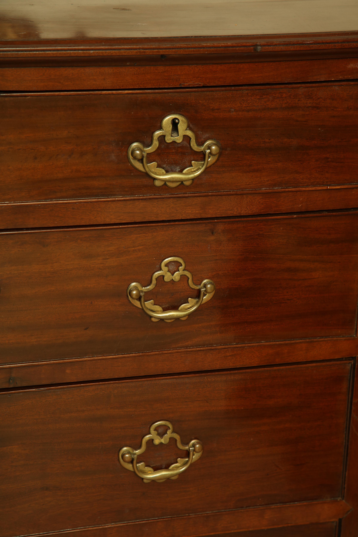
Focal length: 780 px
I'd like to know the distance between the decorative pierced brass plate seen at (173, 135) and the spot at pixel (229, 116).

6.5 centimeters

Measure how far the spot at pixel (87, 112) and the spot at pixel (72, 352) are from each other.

28.1 centimeters

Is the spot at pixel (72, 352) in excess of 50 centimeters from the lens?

yes

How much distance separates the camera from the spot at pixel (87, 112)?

82.5 centimeters

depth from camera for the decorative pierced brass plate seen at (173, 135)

84.4 centimeters

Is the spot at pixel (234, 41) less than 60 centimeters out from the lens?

no

